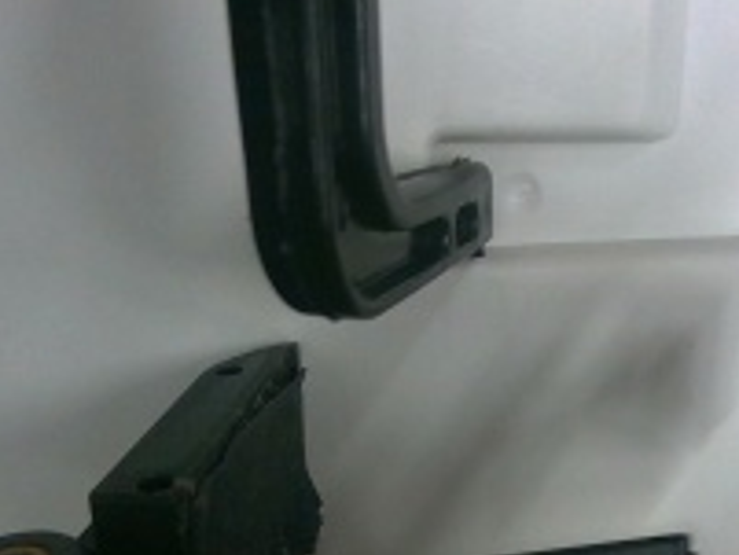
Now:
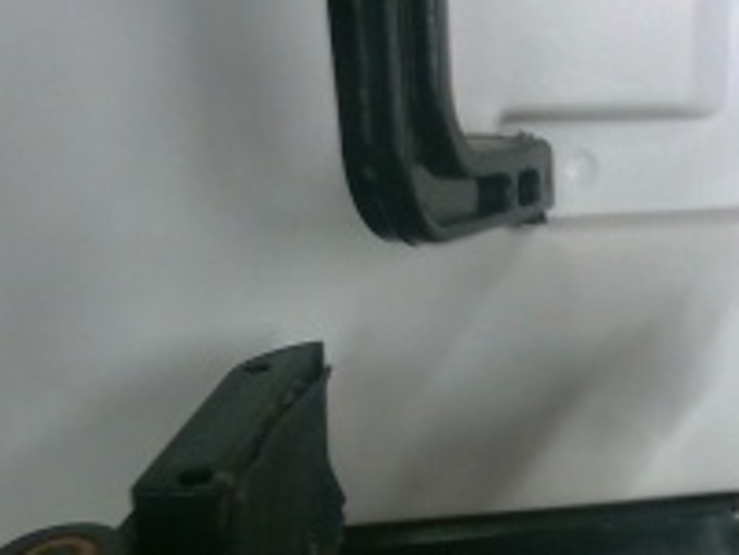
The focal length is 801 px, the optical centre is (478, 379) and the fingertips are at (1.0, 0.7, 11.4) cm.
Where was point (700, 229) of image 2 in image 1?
[651, 260]
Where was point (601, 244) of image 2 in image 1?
[545, 278]
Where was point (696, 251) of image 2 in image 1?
[648, 283]
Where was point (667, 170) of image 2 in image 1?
[617, 197]
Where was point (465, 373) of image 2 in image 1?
[394, 420]
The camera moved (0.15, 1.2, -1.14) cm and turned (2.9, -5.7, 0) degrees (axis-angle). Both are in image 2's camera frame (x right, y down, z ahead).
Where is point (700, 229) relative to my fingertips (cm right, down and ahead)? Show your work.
Same point in image 1: (651, 260)
Lens distortion: small
With the camera's turn undone = (651, 260) rotated by (-2.9, 5.7, 0) degrees = (735, 299)
Shift in y = 299 - 229 = 70 px
Pixels from centre = 299 - 379 = -80 px
Depth = (focal length * move down - pixels from centre * move ahead) / shift = (801 * 1.2 - (-80) * (-1.14)) / 70 = (961.2 - 91.2) / 70 = 870 / 70 = 12.4 cm
Right of the camera = (x - centre x) * depth / focal length = (700 - 478) * 12.4 / 801 = 3.4 cm
Down from the camera = (y - centre y) * depth / focal length = (229 - 379) * 12.4 / 801 = -2.3 cm
Offset = (right, down, depth) - fingertips = (3.4, -2.3, 12.4) - (1.0, 0.7, 11.4) = (2.4, -3.0, 1.0) cm
Between the fingers? no
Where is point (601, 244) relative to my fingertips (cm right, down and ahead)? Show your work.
Same point in image 1: (545, 278)
Lens distortion: small
With the camera's turn undone = (545, 278) rotated by (-2.9, 5.7, 0) degrees = (626, 318)
Shift in y = 318 - 244 = 74 px
Pixels from centre = 318 - 379 = -61 px
Depth = (focal length * move down - pixels from centre * move ahead) / shift = (801 * 1.2 - (-61) * (-1.14)) / 74 = (961.2 - 69.54) / 74 = 891.66 / 74 = 12.0 cm
Right of the camera = (x - centre x) * depth / focal length = (601 - 478) * 12.0 / 801 = 1.8 cm
Down from the camera = (y - centre y) * depth / focal length = (244 - 379) * 12.0 / 801 = -2.0 cm
Offset = (right, down, depth) - fingertips = (1.8, -2.0, 12.0) - (1.0, 0.7, 11.4) = (0.8, -2.7, 0.6) cm
Between the fingers? no
